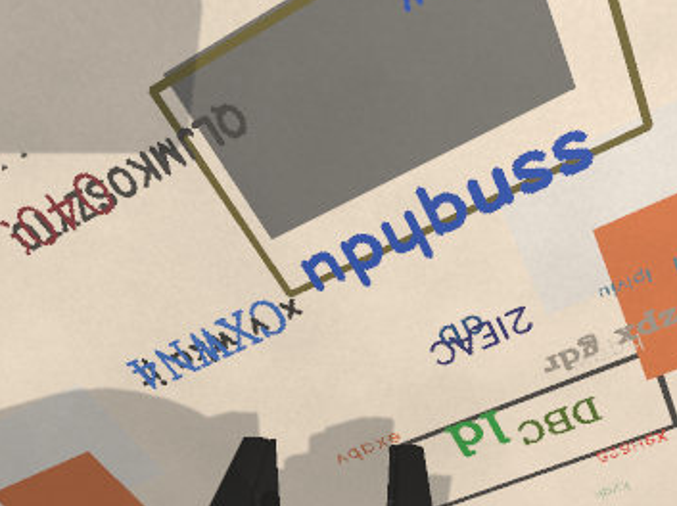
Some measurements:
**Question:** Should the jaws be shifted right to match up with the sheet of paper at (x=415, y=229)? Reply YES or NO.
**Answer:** YES

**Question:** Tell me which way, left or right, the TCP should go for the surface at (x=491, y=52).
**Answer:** right

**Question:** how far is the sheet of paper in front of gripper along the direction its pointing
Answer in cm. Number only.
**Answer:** 0.9

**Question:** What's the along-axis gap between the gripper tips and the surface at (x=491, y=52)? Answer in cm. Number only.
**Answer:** 0.9

